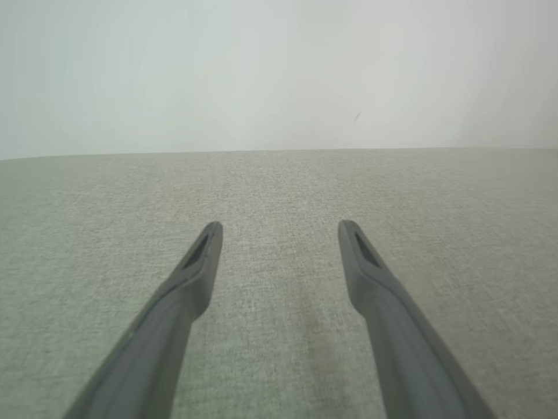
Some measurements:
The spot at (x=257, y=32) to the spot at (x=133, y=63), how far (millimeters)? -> 191 millimeters
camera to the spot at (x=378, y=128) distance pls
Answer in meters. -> 0.542 meters
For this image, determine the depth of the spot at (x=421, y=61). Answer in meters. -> 0.489 meters
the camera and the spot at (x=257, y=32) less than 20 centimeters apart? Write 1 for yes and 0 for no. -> 0
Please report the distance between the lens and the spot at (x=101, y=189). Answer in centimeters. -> 23.3 centimeters
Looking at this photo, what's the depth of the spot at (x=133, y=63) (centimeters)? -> 42.0 centimeters
